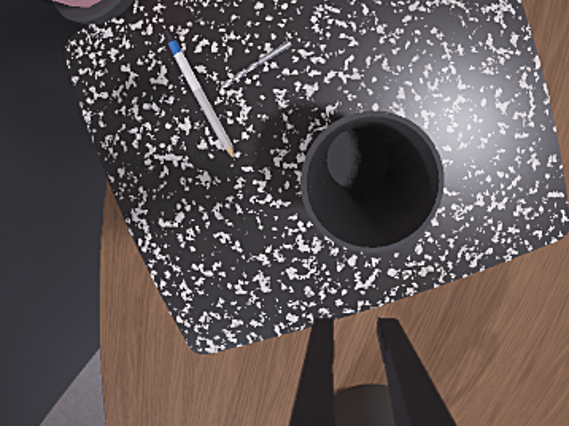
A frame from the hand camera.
Distance of the pencil at 197,91 from the lens?
[A] 94.2 cm [B] 28.3 cm [C] 51.6 cm [D] 172.1 cm
[B]

Find the distance between point 220,43 and the camera.
[A] 27.8 cm [B] 50.0 cm
[A]

How far is the pencil at 197,91 away from point 456,339?
[A] 47.4 cm [B] 20.6 cm [C] 31.2 cm [D] 71.9 cm
[C]

How far off is point 259,105 from whoever took this picture?
[A] 10.9 cm [B] 6.7 cm [C] 28.8 cm [D] 17.7 cm
[C]

How far off is point 94,69 from whoever took this picture?
[A] 29.1 cm [B] 15.3 cm
[A]

